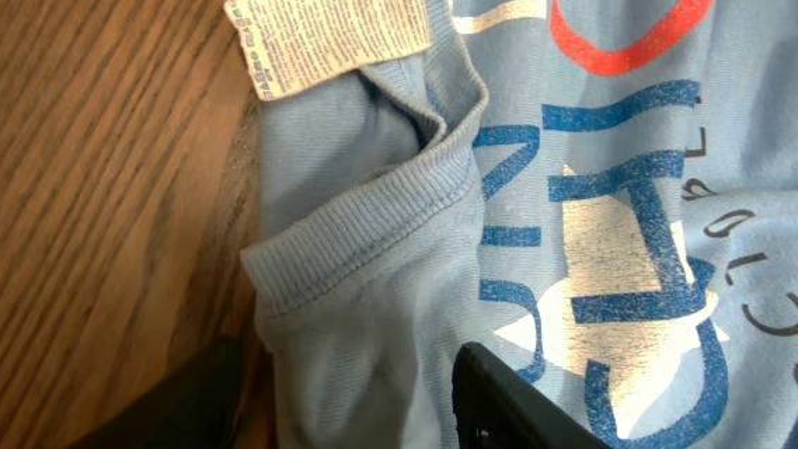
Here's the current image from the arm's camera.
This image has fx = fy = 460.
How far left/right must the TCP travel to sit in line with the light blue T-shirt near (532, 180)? right: 5.1 cm
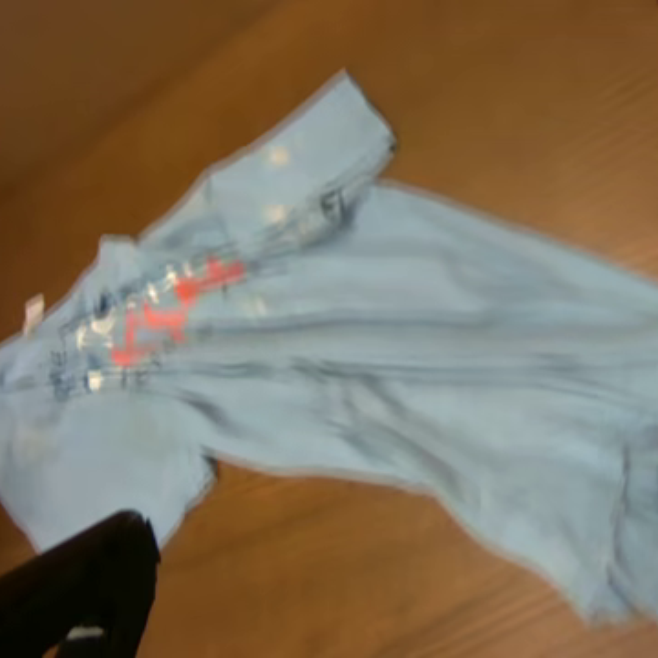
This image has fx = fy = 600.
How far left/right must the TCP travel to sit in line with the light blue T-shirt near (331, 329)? left: 7.1 cm
